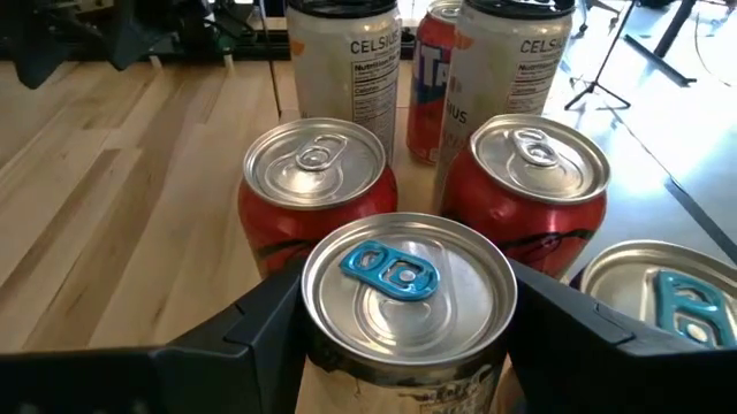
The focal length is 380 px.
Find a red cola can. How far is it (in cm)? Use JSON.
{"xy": [527, 176], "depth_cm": 13.9}
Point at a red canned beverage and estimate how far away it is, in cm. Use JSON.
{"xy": [433, 46], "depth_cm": 26.0}
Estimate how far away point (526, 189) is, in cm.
13.5
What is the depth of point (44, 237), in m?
0.327
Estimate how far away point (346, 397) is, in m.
0.083
